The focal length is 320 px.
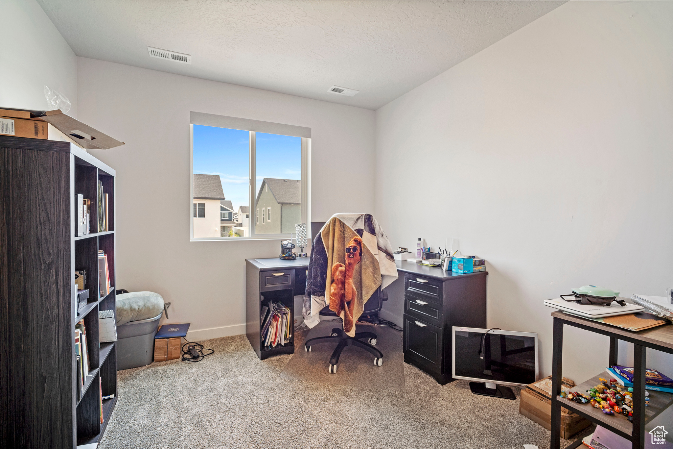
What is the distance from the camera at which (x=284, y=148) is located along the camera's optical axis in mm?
3703

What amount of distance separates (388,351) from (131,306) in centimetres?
219

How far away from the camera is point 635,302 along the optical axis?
1.58 meters

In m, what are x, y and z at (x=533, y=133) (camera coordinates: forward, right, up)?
(2.31, 1.43, 0.66)

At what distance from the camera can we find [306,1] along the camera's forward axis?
2049 mm

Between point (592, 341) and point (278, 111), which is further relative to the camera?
point (278, 111)

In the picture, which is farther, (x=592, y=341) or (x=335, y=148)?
(x=335, y=148)

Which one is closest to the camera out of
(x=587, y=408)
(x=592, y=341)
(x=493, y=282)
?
(x=587, y=408)

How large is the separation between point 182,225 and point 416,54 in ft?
8.71

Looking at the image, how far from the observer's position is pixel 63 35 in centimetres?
241

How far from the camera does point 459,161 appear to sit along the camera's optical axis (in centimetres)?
291

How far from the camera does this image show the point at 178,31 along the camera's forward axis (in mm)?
2361

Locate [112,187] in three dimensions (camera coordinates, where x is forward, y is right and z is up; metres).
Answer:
(2.04, -1.43, 0.23)

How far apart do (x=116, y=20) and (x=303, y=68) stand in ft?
4.68

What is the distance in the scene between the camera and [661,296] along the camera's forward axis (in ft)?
5.12

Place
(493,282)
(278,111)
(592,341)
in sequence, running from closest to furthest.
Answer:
(592,341)
(493,282)
(278,111)

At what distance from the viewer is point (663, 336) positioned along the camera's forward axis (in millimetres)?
1216

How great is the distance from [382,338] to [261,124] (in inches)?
102

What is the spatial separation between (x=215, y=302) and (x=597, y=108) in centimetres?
345

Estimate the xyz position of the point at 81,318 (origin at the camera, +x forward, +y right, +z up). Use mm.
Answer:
(1420, -1135, -419)

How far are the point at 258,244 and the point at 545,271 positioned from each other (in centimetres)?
263

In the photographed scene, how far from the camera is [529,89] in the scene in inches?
91.7

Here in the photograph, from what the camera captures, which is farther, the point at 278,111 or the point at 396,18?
the point at 278,111
